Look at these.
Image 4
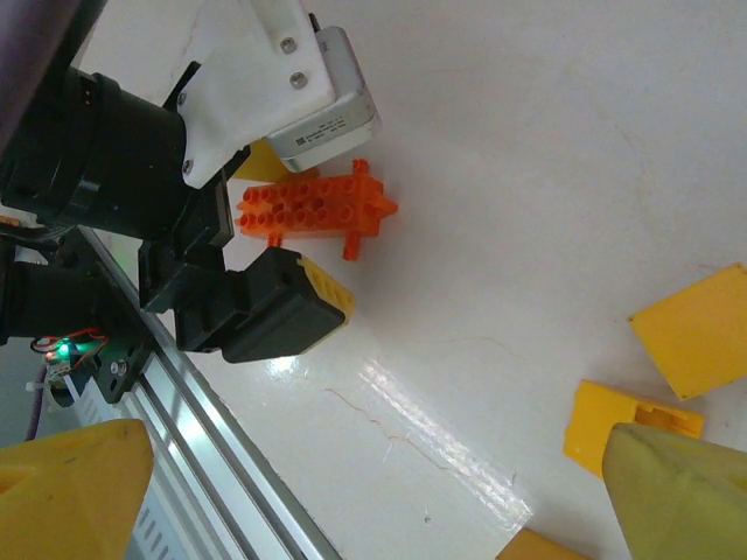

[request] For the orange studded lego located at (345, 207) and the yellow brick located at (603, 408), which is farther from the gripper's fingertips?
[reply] the orange studded lego
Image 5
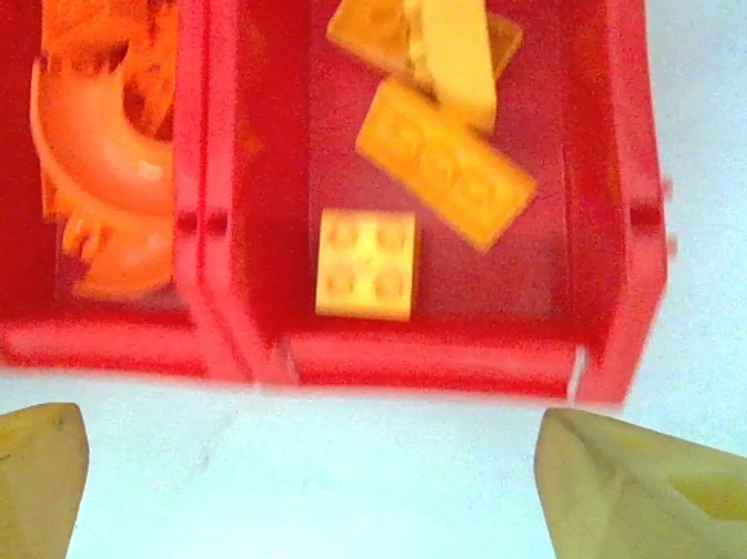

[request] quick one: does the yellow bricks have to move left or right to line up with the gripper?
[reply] left
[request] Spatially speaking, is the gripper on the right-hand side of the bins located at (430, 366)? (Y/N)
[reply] N
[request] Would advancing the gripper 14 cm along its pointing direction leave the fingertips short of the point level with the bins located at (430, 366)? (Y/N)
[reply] N
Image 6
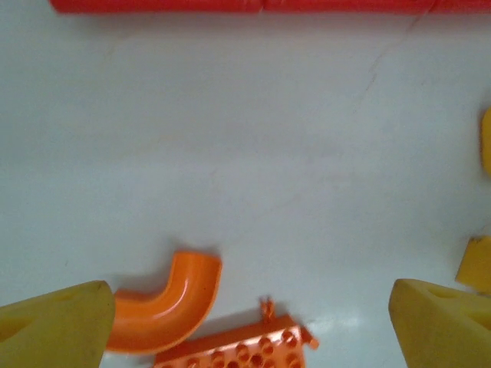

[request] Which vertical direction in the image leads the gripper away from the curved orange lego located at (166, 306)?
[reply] up
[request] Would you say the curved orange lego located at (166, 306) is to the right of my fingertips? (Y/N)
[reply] N
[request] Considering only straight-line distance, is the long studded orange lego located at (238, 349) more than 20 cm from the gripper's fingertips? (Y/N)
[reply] N
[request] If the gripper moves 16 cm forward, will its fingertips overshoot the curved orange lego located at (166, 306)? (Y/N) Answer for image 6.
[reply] Y
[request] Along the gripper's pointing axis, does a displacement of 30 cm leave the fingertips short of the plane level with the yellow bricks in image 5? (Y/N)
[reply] N
